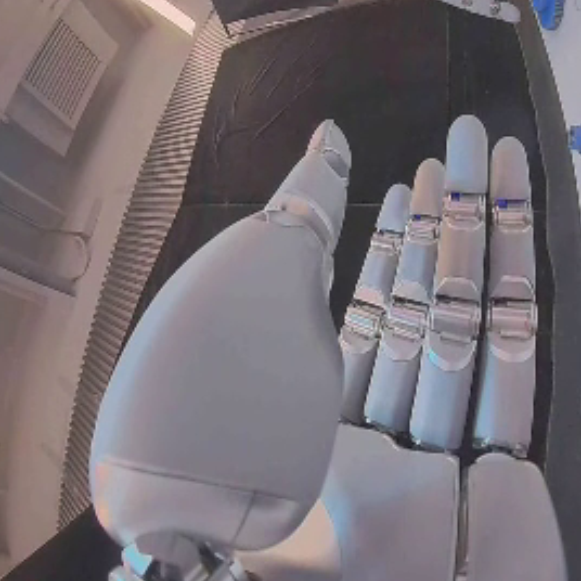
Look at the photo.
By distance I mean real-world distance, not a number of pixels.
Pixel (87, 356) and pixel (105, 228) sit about 0.6 metres from each other.
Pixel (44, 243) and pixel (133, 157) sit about 0.8 metres from each other.
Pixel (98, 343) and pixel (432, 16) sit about 2.0 metres from each other.
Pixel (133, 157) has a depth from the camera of 1.7 metres.
